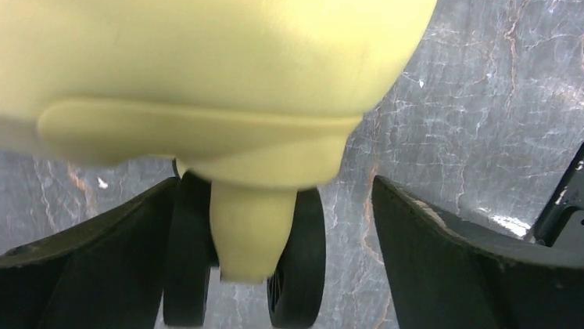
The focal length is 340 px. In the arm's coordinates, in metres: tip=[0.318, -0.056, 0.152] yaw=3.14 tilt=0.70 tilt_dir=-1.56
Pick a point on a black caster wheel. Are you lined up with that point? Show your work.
Black caster wheel: at (191, 258)
Spot straight below the gripper: (276, 184)
Error right in the image ≈ -0.024 m
Error up in the image ≈ -0.006 m
Image right, in the arm's axes = (cos(yaw), sin(yaw)) = (cos(3.14), sin(3.14)) = (-1.000, 0.002)
Image up, in the arm's axes = (-sin(yaw), cos(yaw)) = (-0.002, -1.000)
Move = error right · image right + error up · image up = -0.024 · (-1.000, 0.002) + (-0.006) · (-0.002, -1.000) = (0.024, 0.006) m
Goal = tip + move = (0.318, -0.056) + (0.024, 0.006) = (0.342, -0.050) m
Distance to move = √(0.024² + 0.006²) = 0.025 m
Lined up (within 0.02 m)? 0.025 ≥ 0.02, so no
